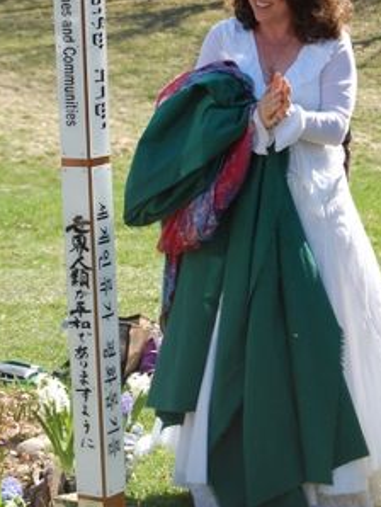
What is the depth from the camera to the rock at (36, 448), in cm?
487.1
